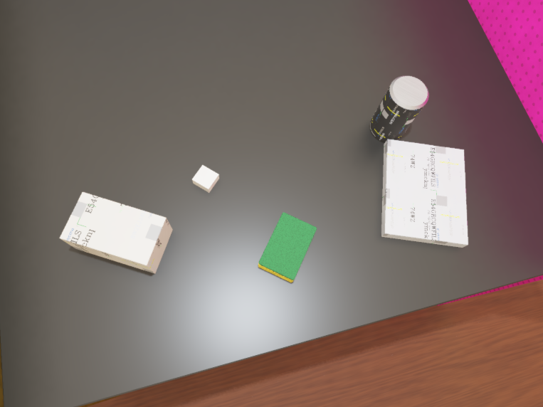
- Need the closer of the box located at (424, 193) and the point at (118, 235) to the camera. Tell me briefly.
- The point at (118, 235) is the nearer one.
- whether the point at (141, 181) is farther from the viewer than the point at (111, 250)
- Yes.
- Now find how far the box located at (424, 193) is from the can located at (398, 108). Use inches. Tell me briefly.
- Just about 6 inches.
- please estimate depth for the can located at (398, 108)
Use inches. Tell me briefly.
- 27 inches from the camera.
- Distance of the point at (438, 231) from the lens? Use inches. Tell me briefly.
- Looks like 29 inches.
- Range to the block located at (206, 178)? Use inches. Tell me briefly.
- Around 29 inches.
